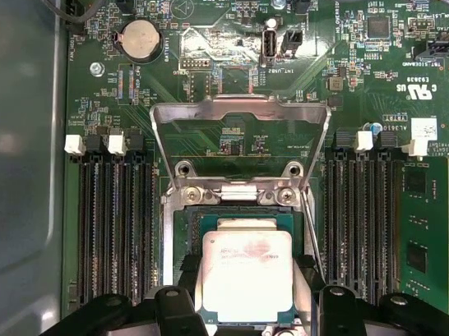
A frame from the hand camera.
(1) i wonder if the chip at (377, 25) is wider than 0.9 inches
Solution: no
